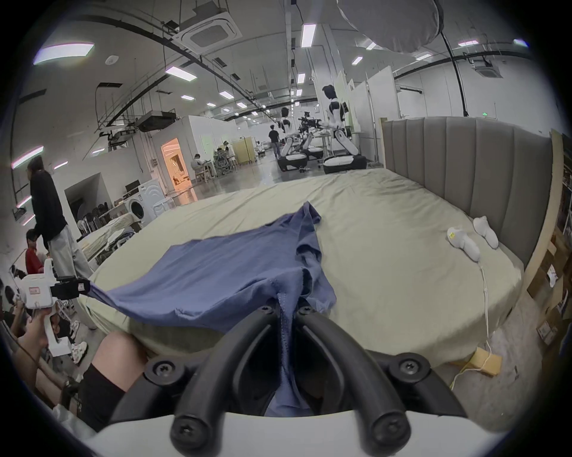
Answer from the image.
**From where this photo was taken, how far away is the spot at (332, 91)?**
Roughly 2.03 m

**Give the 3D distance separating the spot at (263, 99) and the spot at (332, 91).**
Roughly 6.55 m

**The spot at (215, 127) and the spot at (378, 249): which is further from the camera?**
The spot at (215, 127)

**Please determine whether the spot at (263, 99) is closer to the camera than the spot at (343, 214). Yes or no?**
No

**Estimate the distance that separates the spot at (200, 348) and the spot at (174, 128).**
Roughly 8.75 m

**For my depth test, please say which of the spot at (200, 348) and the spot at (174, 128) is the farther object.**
The spot at (174, 128)

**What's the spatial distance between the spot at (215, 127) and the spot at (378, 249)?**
Roughly 8.80 m

